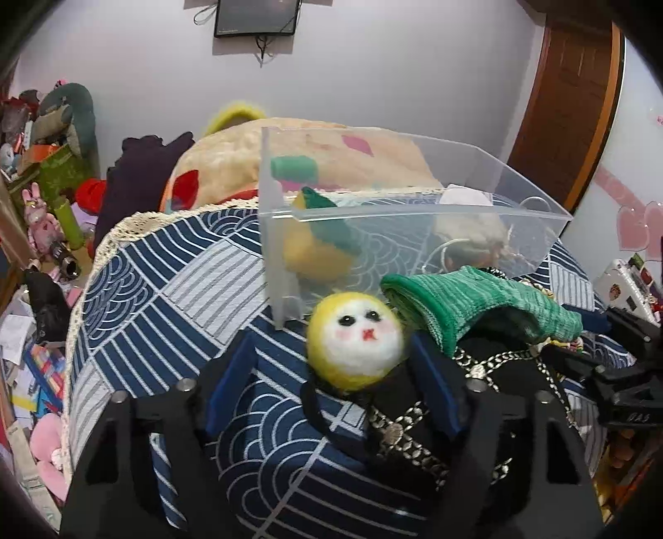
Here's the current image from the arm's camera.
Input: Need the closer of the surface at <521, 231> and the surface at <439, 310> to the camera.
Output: the surface at <439, 310>
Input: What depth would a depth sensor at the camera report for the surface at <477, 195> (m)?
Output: ~0.190 meters
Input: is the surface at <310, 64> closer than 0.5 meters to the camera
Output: no
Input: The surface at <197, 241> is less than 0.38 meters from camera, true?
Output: yes
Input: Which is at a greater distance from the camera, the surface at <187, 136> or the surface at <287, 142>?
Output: the surface at <187, 136>
